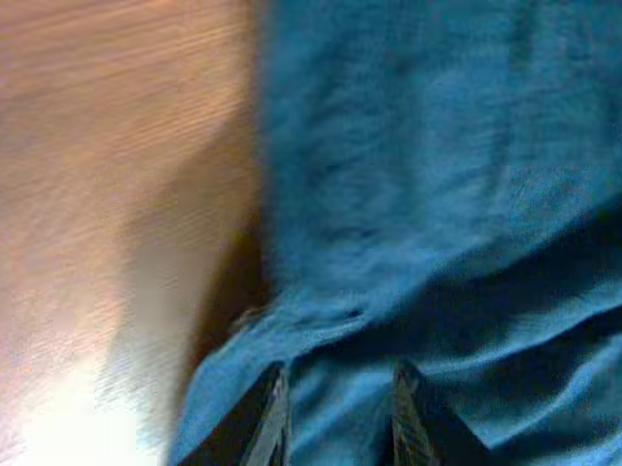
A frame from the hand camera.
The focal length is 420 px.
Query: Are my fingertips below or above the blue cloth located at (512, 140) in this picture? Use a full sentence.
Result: The fingertips appear below the blue cloth located at (512, 140) in the picture.
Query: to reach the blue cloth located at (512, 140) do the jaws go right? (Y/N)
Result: Y
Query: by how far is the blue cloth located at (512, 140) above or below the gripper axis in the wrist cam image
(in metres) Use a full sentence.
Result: In the gripper's frame, the blue cloth located at (512, 140) sits relative to its pointing line, up or down, at 0.029 metres up.
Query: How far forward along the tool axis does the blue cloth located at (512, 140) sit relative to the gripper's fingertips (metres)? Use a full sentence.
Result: Along the gripper's pointing direction, the blue cloth located at (512, 140) lies ahead of the fingertips by 0.110 metres.
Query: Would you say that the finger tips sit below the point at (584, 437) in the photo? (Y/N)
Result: N.
